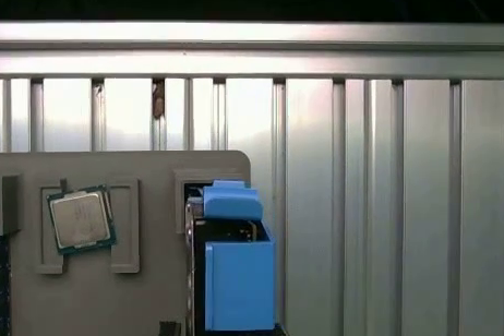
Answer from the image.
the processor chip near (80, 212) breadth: 4 cm
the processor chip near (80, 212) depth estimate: 26 cm
